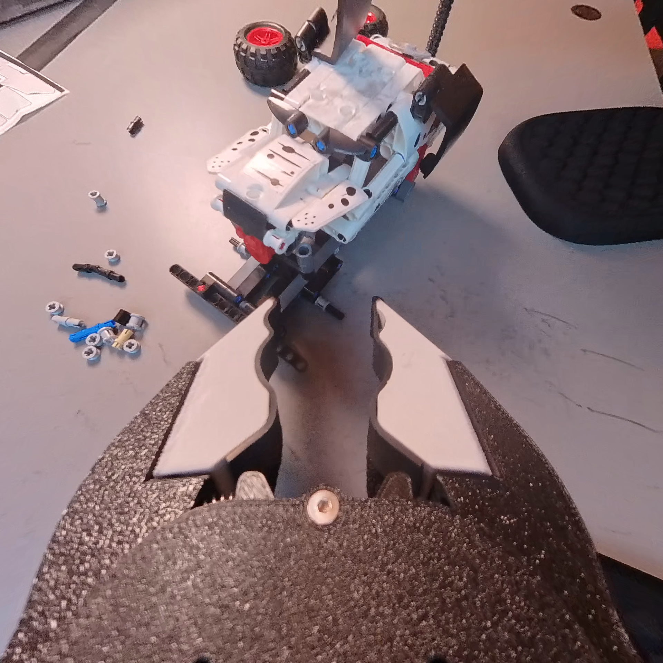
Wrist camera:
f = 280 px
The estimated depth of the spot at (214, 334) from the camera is 170 millimetres.
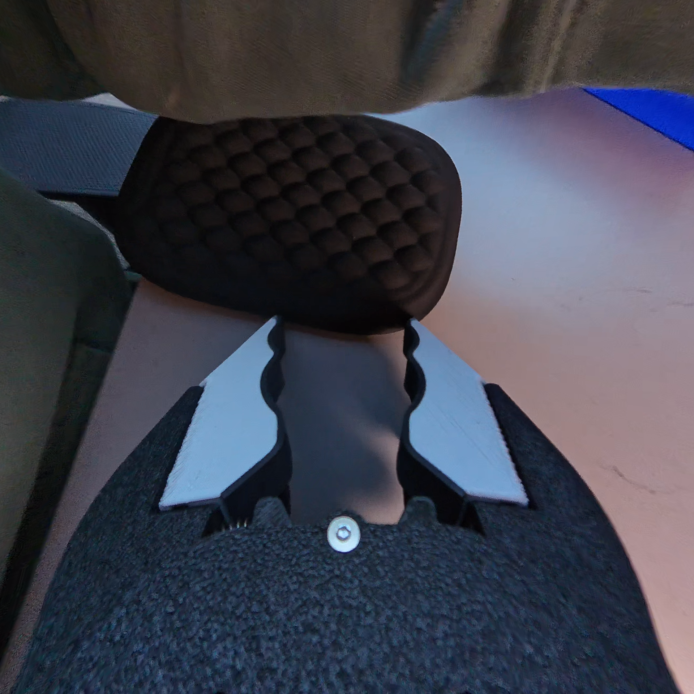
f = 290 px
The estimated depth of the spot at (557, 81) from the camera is 91 millimetres.
